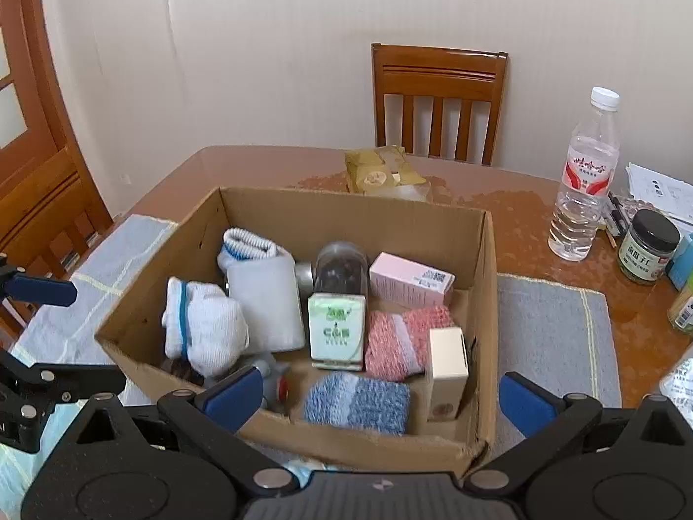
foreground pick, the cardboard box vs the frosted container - The cardboard box.
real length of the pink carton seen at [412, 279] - 0.080 m.
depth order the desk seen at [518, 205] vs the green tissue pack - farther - The desk.
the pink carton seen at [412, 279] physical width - 0.046 m.
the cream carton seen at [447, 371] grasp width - 0.028 m.
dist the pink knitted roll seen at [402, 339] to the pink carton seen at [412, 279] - 0.066 m.
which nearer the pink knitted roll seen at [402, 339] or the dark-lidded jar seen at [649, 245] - The pink knitted roll.
